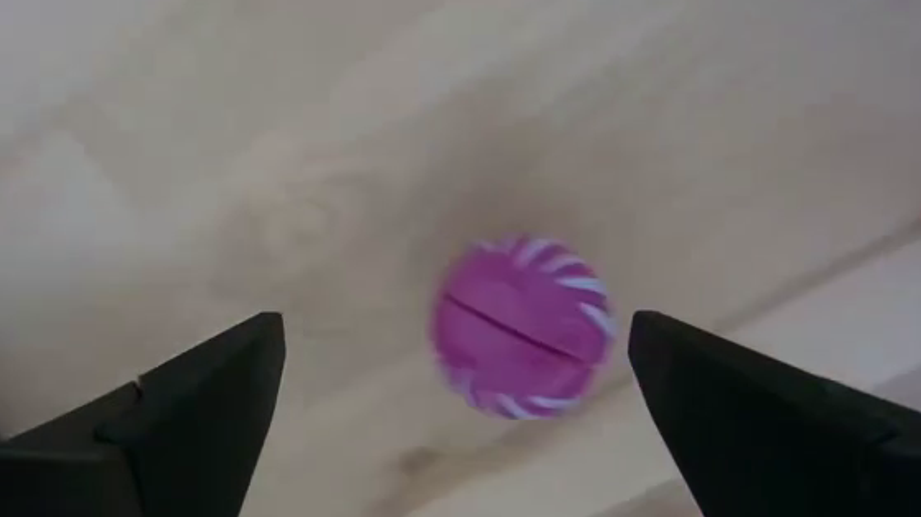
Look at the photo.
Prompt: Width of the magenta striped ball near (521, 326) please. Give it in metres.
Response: 0.051 metres

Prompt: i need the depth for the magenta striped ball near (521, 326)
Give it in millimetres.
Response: 145 millimetres

